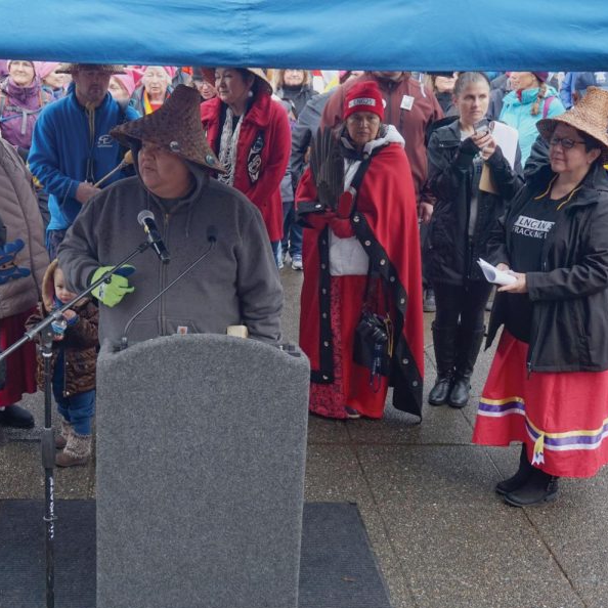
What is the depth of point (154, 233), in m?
3.209
